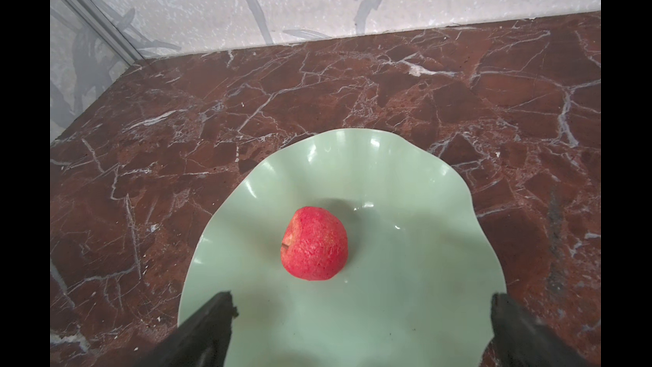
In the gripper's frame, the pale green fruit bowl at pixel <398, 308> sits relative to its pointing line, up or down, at 11 centimetres down.
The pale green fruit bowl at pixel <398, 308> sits 21 centimetres from the camera.
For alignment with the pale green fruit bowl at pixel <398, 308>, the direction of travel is right.
